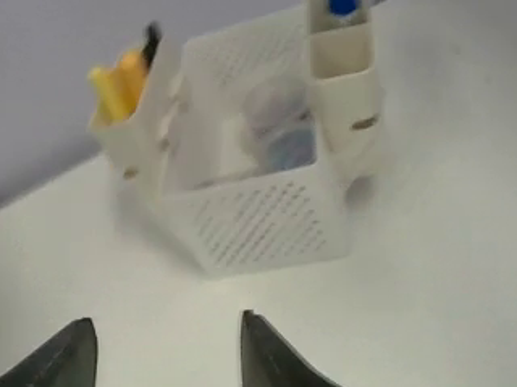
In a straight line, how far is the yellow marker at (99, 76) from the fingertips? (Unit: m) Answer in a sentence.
The yellow marker at (99, 76) sits 0.361 m from the gripper's fingertips.

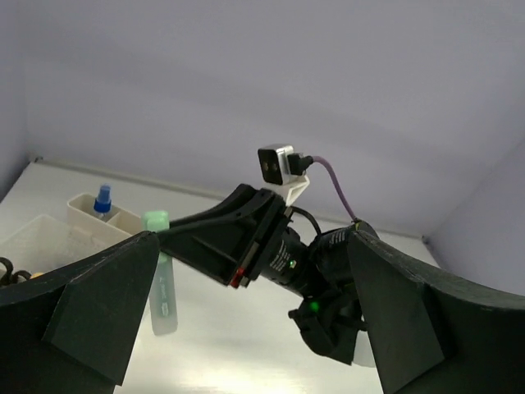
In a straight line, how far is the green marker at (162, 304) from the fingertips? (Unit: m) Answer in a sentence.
The green marker at (162, 304) sits 0.180 m from the gripper's fingertips.

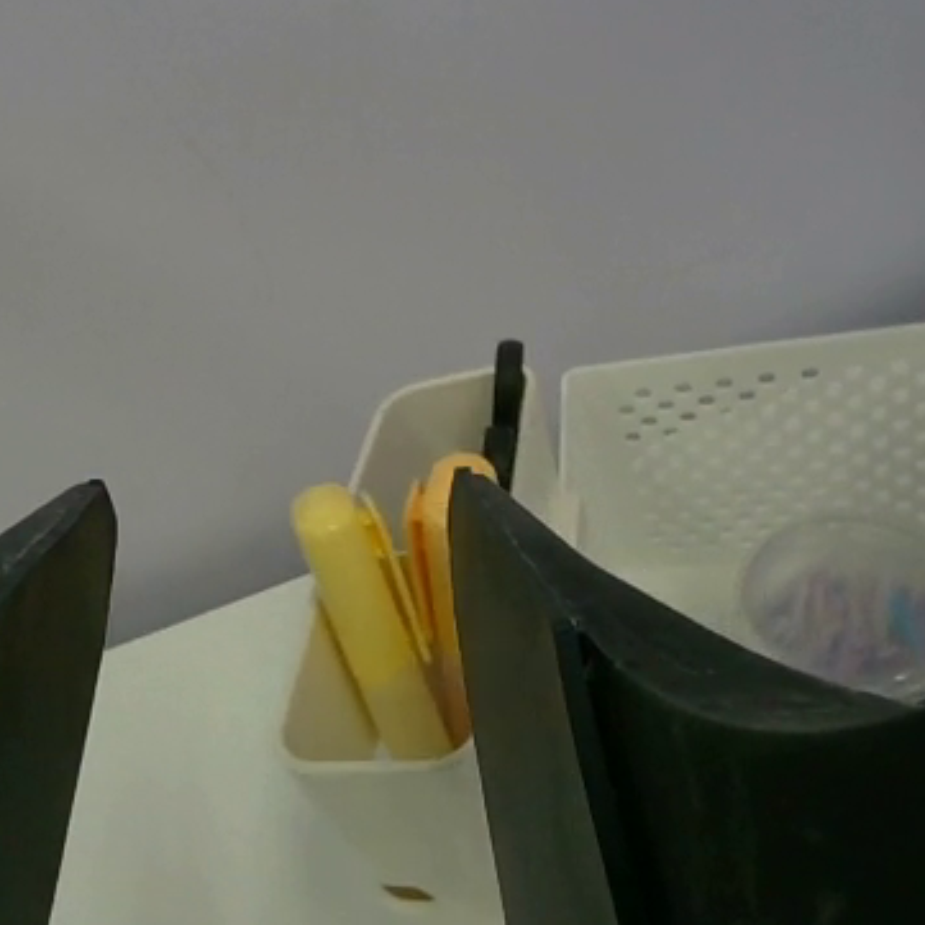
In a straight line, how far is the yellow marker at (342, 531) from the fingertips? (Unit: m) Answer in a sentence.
The yellow marker at (342, 531) sits 0.063 m from the gripper's fingertips.

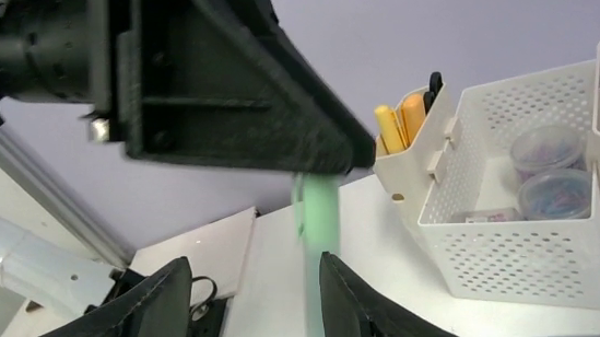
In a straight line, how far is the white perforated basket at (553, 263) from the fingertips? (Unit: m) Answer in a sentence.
The white perforated basket at (553, 263) sits 0.268 m from the gripper's fingertips.

